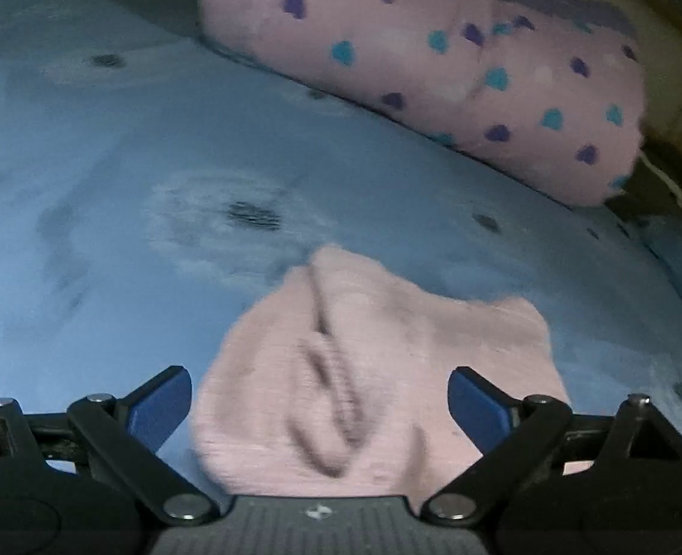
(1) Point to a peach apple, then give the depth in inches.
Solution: Not in frame.
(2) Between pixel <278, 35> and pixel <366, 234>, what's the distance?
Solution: 16.9 inches.
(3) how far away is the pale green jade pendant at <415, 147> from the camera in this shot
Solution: No pale green jade pendant in view.
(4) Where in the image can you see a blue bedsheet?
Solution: <22, 192>
